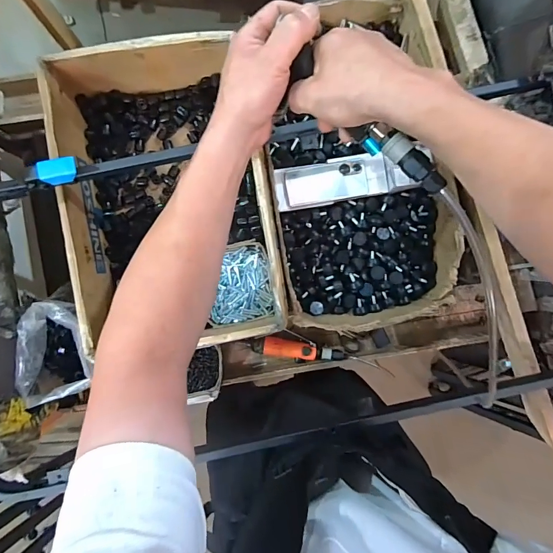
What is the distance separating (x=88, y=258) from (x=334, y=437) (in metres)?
0.518

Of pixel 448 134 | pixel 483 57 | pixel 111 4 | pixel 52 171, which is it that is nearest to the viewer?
pixel 448 134

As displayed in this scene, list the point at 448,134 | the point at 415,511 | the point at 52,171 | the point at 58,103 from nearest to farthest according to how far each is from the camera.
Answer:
the point at 448,134 → the point at 415,511 → the point at 52,171 → the point at 58,103

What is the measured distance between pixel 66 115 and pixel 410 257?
71.1 cm

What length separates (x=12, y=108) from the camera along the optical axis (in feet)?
3.119

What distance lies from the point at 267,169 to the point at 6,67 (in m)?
0.840

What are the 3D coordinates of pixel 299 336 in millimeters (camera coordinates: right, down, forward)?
(49, 133, 819)

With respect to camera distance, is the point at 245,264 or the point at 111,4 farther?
the point at 111,4

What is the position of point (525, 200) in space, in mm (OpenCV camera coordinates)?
(185, -58, 284)

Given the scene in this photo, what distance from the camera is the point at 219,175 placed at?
1.143 ft

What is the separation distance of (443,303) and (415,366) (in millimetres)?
987

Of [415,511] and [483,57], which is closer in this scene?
[415,511]

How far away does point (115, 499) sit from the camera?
23.8 centimetres

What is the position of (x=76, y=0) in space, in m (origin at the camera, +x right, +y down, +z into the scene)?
(-0.805, -1.110, 1.389)

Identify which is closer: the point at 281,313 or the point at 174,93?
the point at 281,313

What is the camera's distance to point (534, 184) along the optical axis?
0.892 feet

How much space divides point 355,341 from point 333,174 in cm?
38.8

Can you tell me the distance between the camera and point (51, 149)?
584 millimetres

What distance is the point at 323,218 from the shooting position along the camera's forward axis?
77.6 cm

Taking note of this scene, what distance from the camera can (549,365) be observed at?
0.709 metres

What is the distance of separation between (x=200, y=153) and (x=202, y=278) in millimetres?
122

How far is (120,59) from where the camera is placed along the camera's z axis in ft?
2.024

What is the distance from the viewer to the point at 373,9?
2.237 ft
